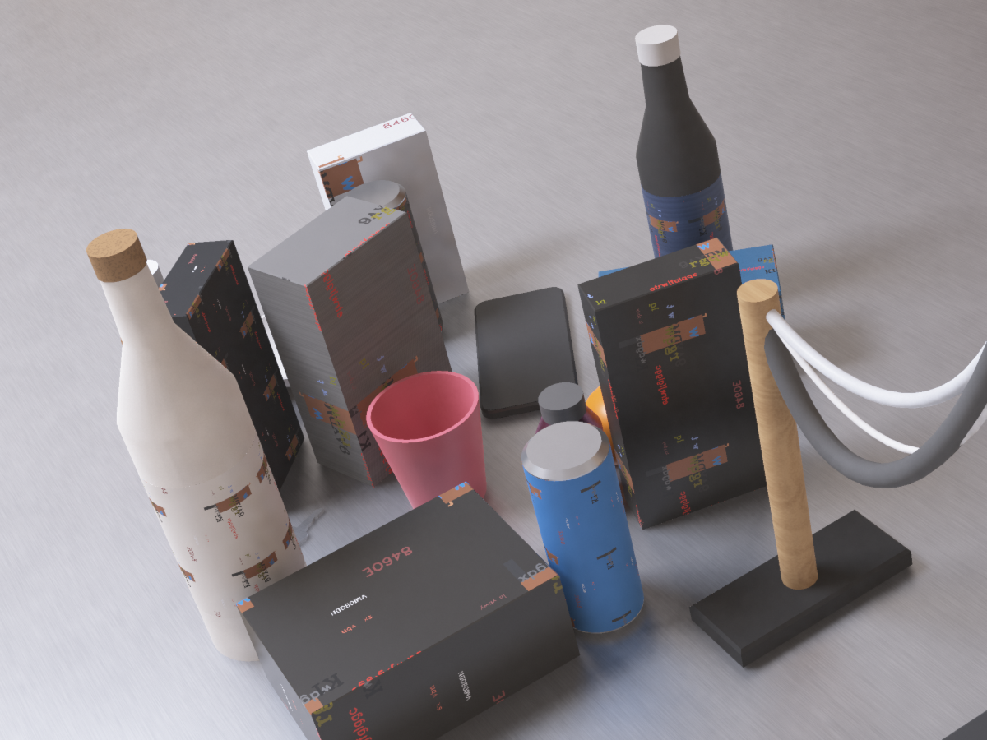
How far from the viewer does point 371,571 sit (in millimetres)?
1013

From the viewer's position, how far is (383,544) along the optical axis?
1.031 metres

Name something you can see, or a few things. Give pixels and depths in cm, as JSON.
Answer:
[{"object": "can", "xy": [584, 524], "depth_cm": 96.8}]

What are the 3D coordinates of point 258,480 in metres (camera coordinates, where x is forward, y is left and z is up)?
(1.015, 0.145, -0.068)

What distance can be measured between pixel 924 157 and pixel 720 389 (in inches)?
17.92

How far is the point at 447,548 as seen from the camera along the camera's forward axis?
1.015 metres

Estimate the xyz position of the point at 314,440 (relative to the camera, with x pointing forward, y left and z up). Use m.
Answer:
(1.213, 0.132, -0.052)

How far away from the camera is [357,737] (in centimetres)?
95.0

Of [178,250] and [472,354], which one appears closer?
[472,354]

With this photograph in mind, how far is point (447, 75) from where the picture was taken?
173.5 centimetres

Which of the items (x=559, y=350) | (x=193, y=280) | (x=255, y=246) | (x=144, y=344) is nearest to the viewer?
(x=144, y=344)

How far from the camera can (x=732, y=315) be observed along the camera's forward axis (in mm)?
1020

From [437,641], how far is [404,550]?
0.088 metres

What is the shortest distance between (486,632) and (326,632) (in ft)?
0.314

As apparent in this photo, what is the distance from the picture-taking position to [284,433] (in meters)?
1.226

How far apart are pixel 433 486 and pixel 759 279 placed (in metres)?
0.322

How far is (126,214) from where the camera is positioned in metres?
1.635

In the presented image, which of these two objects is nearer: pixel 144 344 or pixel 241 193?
pixel 144 344
